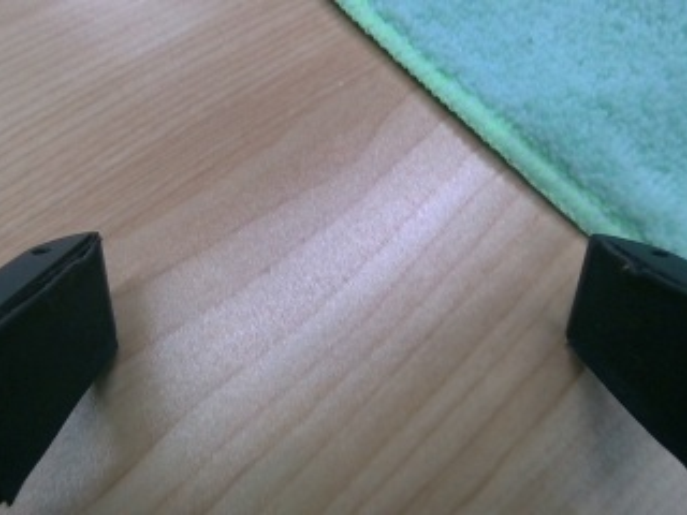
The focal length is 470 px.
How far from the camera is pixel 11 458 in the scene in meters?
0.057

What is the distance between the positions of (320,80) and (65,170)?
2.65 inches

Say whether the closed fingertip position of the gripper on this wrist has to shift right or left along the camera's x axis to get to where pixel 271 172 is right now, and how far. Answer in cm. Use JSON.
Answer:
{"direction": "left", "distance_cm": 1.9}

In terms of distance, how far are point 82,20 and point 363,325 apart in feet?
0.374

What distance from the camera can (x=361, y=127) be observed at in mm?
117

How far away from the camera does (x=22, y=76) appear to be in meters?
0.116

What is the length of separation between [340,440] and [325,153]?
0.065 meters

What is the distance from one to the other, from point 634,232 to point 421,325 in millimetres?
56

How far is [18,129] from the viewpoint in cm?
11.0

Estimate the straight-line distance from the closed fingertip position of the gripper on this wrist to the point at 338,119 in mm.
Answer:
38

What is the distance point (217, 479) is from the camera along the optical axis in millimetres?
85

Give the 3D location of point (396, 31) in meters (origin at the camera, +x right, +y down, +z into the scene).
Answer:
(0.014, -0.063, 0.130)

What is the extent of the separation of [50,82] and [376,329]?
10.4 cm

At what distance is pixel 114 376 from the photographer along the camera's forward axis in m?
0.091

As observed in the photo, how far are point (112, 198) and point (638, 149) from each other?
0.421 ft

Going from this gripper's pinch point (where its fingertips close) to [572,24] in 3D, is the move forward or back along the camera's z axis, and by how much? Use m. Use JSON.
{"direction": "forward", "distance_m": 0.022}

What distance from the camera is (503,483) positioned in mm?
89

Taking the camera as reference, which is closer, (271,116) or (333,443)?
(333,443)

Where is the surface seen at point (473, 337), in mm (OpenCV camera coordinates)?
(27, 17, 99)

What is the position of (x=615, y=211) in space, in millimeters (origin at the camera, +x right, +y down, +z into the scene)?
(63, -11, 113)

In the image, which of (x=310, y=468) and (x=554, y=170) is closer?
(x=310, y=468)

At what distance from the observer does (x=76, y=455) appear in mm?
85

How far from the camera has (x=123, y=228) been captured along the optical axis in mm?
102

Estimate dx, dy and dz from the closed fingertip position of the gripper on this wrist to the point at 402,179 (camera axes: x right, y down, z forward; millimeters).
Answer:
(12, -21, 1)

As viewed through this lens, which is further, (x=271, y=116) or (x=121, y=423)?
(x=271, y=116)
